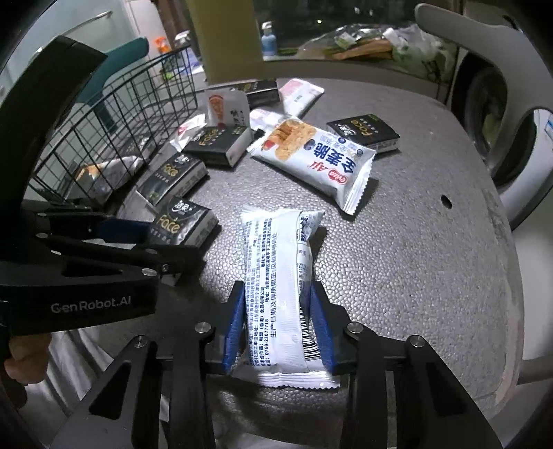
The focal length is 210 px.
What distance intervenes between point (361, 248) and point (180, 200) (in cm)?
14.0

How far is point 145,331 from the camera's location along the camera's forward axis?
12.8 cm

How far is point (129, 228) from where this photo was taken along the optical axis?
0.442 ft

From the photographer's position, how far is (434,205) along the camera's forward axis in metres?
0.147

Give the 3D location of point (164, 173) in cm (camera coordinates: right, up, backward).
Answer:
(-10.6, 5.6, -17.9)

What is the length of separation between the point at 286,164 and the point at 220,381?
0.168 metres

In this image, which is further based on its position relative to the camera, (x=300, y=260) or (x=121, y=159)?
(x=121, y=159)

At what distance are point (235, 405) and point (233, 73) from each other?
0.705 meters

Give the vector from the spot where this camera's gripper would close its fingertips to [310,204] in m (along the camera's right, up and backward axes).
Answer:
(0.026, 0.058, -0.035)

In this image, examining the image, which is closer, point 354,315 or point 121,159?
point 354,315

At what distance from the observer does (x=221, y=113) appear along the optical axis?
0.198m

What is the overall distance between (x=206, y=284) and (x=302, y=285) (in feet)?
0.243

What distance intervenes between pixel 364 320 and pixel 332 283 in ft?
0.105

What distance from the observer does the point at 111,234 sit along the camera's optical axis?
122mm

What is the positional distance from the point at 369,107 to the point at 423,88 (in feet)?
2.241

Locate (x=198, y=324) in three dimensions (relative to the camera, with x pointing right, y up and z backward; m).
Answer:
(-0.032, -0.038, -0.078)

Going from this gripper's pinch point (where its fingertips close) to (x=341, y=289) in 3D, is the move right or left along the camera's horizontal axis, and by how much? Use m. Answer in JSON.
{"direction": "right", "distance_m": 0.041}

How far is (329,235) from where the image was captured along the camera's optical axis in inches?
5.86

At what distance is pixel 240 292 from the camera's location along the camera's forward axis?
0.348 feet

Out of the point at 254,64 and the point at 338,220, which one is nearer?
the point at 338,220

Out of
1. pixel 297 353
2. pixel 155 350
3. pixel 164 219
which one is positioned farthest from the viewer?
pixel 164 219

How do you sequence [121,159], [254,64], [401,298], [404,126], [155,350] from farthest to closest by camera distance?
[254,64]
[404,126]
[121,159]
[401,298]
[155,350]

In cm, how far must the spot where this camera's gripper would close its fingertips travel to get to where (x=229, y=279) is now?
3.5

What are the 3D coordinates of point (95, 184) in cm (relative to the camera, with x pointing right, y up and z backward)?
(-19.4, 5.2, -16.5)

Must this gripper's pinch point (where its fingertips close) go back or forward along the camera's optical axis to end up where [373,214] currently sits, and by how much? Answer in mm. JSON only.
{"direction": "forward", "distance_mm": 23}

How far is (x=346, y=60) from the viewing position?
1.921ft

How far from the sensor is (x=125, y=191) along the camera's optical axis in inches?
8.51
